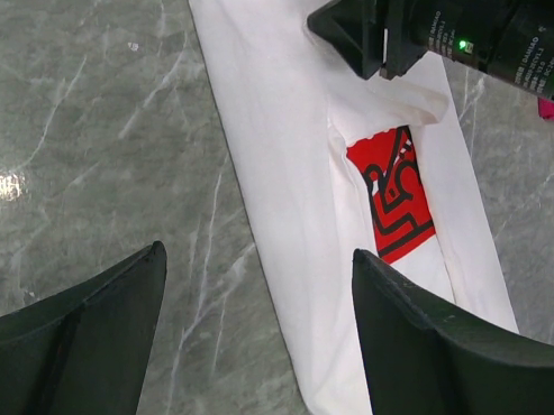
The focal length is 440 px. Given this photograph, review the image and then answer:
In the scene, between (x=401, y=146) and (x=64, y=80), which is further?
(x=401, y=146)

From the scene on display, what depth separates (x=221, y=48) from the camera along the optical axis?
340mm

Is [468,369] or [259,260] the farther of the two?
[259,260]

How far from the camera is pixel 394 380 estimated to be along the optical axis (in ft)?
0.319

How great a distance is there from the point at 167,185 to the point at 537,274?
0.499m

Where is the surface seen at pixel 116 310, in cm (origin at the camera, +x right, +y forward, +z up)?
(-3.9, 10.5, -2.5)

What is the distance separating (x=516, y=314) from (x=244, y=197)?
400 mm

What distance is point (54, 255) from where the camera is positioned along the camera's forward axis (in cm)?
27.6

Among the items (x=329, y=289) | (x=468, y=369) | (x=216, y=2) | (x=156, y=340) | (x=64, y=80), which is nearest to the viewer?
(x=468, y=369)

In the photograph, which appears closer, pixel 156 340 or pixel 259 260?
pixel 156 340

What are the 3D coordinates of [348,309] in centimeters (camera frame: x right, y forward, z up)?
(6.4, 39.1, -9.0)

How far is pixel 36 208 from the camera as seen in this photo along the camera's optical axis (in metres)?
0.272

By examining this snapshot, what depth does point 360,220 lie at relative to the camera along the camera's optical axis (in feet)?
1.328

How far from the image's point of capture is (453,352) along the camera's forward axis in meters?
0.067

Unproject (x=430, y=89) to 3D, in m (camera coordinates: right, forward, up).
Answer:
(0.162, 0.463, 0.125)

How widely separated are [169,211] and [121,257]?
0.046 metres

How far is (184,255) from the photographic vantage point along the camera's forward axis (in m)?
0.322

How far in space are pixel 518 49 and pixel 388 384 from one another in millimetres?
216

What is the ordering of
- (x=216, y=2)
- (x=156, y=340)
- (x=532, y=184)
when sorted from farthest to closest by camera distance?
(x=532, y=184)
(x=216, y=2)
(x=156, y=340)

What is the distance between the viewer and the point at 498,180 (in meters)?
0.533

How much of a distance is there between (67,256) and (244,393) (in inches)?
6.63

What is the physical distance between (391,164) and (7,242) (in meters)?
0.331

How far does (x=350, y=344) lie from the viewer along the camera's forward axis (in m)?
0.391
